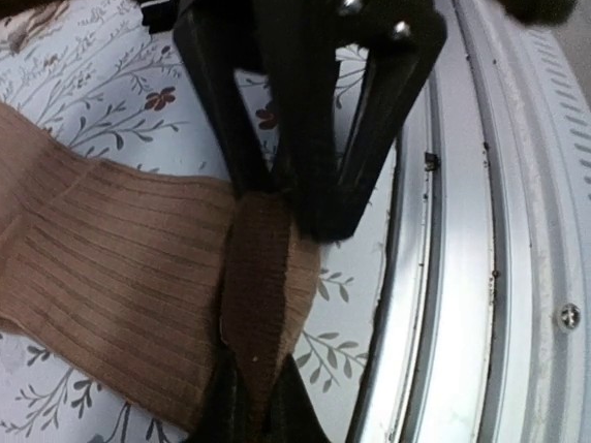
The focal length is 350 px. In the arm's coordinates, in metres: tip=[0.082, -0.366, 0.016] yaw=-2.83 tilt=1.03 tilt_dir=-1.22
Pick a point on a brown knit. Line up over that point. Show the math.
Brown knit: at (91, 257)
Where the gripper would land: (258, 368)
Gap right in the image ≈ -0.065 m
Gap up in the image ≈ 0.039 m
Image right, in the arm's axes = (cos(yaw), sin(yaw)) = (cos(-2.83), sin(-2.83)) = (-0.952, -0.307)
Image up, in the arm's axes = (-sin(yaw), cos(yaw)) = (0.307, -0.952)
Move = gap right × image right + gap up × image up = -0.065 × (-0.952, -0.307) + 0.039 × (0.307, -0.952) = (0.074, -0.017) m
Target = tip + move = (0.082, -0.366) + (0.074, -0.017) = (0.156, -0.383) m
Distance to move = √(0.074² + (-0.017)²) = 0.076 m
Already lined up (within 0.02 m)? 0.076 ≥ 0.02, so no
